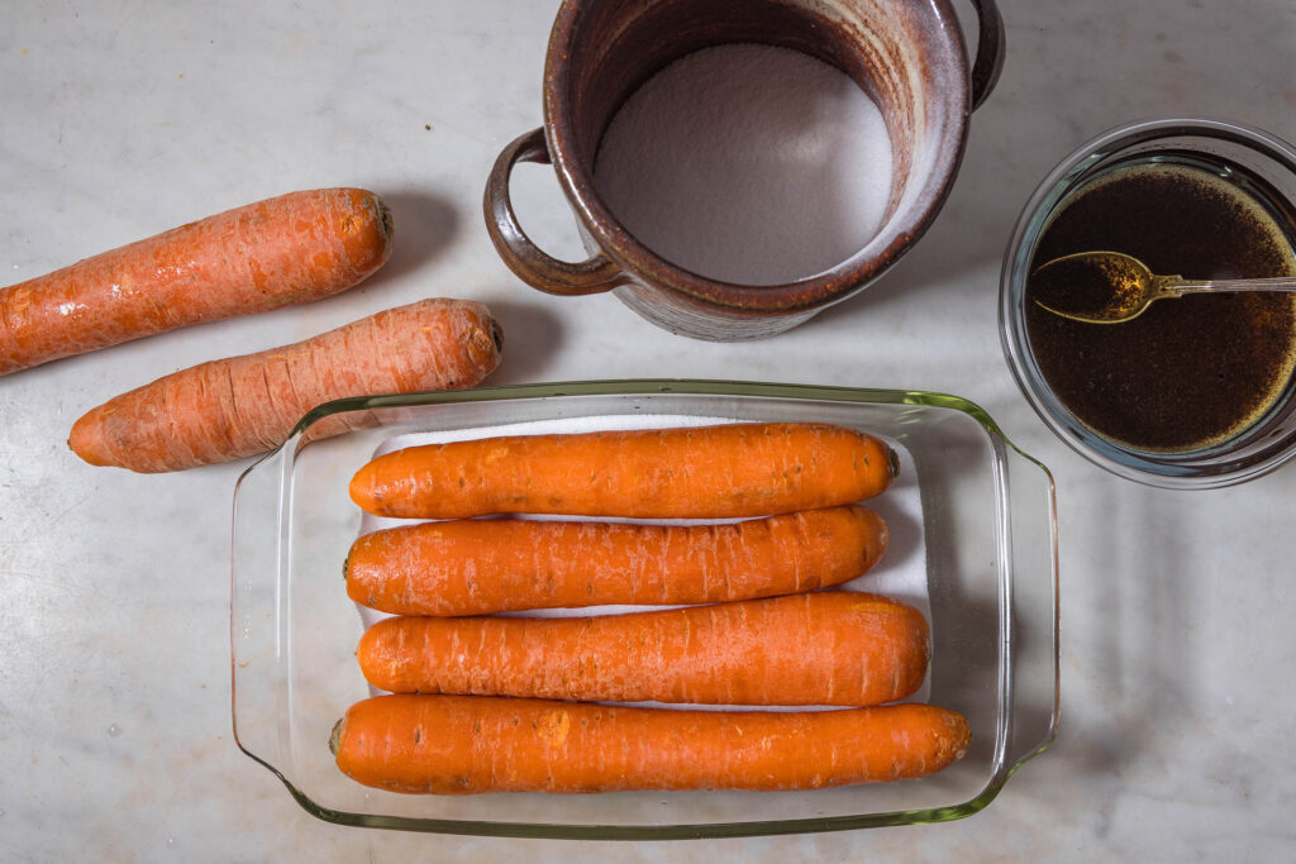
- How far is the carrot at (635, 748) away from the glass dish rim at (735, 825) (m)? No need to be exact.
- 0.04 m
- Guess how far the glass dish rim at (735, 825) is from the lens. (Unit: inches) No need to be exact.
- 13 in
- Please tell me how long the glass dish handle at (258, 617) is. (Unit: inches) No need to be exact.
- 4 in
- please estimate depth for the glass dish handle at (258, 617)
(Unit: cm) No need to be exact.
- 36 cm
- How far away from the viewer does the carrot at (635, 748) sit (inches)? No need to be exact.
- 14 in
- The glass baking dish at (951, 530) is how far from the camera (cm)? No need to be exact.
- 36 cm
